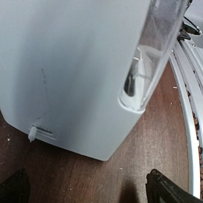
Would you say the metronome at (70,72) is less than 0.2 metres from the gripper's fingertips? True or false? true
